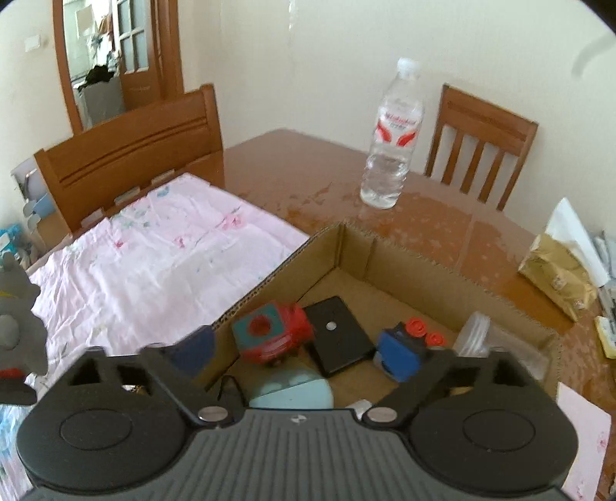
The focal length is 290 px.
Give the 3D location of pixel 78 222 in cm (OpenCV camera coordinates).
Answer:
(-39.9, -7.6, 39.8)

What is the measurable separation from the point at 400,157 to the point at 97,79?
284.8cm

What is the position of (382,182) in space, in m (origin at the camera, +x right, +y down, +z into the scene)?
(0.116, -0.116, 0.382)

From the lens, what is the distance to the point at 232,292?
29.0 centimetres

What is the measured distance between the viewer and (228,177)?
0.461 meters

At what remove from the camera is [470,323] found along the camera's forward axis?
21.2 cm

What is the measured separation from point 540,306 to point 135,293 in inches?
20.15

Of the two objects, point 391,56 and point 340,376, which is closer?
point 340,376

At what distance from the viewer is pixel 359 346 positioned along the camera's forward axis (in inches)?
9.03

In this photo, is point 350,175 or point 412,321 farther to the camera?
point 350,175

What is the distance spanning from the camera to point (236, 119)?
1545 millimetres

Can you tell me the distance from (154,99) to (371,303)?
2.107m

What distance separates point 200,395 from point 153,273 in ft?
0.907

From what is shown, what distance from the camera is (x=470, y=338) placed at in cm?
19.7

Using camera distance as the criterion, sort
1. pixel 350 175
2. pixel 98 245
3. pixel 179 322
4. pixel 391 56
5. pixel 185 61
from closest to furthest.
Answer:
1. pixel 179 322
2. pixel 98 245
3. pixel 350 175
4. pixel 391 56
5. pixel 185 61

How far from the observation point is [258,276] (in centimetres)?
30.6

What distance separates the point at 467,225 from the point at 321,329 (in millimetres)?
318

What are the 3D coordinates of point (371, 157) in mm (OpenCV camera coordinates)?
(100, -151, 375)

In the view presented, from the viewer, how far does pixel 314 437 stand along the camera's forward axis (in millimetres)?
50

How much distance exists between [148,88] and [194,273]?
6.758ft

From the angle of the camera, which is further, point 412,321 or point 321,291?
point 321,291

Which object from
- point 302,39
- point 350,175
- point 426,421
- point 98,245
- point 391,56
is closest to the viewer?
point 426,421

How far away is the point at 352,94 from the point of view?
106.8 centimetres
